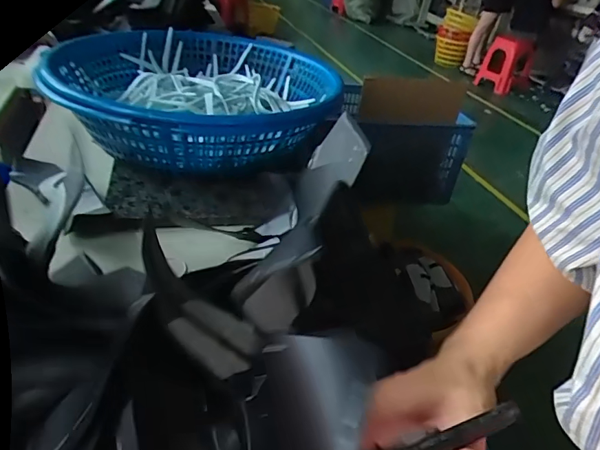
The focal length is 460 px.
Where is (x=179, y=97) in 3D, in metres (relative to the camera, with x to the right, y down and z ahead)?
(-0.225, -0.238, 0.864)

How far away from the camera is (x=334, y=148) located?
0.505 metres

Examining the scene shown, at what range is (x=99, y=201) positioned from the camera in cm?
70.4

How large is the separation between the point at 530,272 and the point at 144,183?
2.081 feet

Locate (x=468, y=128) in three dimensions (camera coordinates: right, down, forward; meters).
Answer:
(0.540, -0.310, 1.486)

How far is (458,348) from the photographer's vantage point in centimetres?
29.6

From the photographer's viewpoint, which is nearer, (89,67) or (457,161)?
(89,67)

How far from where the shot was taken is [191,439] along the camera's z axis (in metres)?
0.300

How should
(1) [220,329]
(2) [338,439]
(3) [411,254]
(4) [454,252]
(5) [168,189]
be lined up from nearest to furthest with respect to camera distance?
(2) [338,439], (1) [220,329], (5) [168,189], (3) [411,254], (4) [454,252]

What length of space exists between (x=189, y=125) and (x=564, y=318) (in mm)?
539

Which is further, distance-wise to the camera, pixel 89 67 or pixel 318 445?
pixel 89 67

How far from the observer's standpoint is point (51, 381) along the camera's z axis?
349 millimetres

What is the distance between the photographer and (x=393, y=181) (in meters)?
1.495

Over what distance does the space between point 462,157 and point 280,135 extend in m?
0.996

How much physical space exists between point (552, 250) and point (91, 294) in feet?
1.460

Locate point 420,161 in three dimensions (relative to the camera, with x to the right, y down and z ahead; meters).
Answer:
(0.385, -0.203, 1.475)

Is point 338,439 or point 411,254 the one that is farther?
point 411,254

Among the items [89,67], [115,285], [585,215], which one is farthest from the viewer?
[89,67]

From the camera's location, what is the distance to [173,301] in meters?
0.352

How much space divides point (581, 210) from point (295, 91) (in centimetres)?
80.4

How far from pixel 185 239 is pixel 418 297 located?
88.6 cm

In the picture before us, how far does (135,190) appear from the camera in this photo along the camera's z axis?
757 mm

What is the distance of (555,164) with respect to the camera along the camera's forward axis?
0.948ft
